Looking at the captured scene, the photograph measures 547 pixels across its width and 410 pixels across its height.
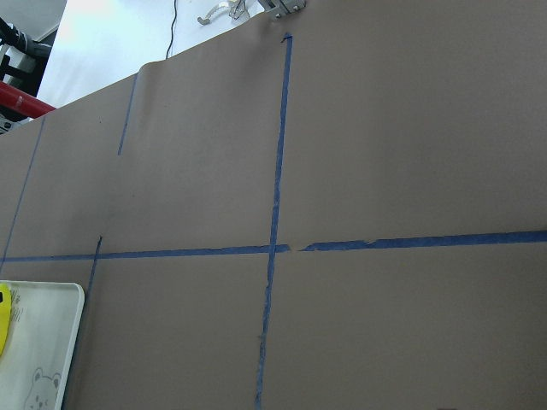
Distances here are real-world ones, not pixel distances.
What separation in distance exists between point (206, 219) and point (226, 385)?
0.759 ft

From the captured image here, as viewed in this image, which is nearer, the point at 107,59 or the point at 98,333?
the point at 98,333

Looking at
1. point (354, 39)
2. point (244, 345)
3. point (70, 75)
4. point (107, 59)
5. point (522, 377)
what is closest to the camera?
point (522, 377)

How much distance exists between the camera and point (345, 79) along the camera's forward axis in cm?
52.3

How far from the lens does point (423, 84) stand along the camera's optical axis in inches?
17.96

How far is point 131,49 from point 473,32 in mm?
967

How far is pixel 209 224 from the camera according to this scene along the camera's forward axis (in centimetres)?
58.8

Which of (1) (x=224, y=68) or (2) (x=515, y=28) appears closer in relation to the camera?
(2) (x=515, y=28)

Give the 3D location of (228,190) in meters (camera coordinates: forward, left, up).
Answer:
(0.586, 0.068, 0.020)

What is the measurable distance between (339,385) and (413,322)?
10.2 centimetres

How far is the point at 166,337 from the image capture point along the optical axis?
57.0 centimetres

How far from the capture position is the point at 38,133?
1.069 m

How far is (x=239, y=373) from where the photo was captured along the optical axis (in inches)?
18.95

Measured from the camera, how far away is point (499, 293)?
13.86 inches

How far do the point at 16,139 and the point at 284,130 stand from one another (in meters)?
0.975

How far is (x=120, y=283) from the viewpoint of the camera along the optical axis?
26.40 inches

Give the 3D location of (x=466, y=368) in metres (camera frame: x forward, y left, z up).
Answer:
(0.350, -0.170, -0.146)

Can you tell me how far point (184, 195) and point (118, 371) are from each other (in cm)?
29.0

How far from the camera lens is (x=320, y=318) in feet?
1.453

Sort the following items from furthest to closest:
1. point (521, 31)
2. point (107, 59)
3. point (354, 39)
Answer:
point (107, 59) → point (354, 39) → point (521, 31)

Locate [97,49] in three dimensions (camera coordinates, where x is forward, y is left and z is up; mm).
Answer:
(1259, 564, 494)

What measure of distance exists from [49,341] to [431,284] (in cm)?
69.4

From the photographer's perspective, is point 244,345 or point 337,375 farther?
point 244,345
